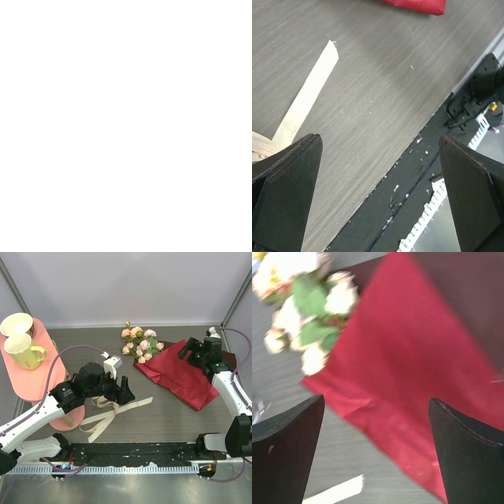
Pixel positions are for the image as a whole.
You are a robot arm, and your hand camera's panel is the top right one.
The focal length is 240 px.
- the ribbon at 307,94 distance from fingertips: 23 centimetres
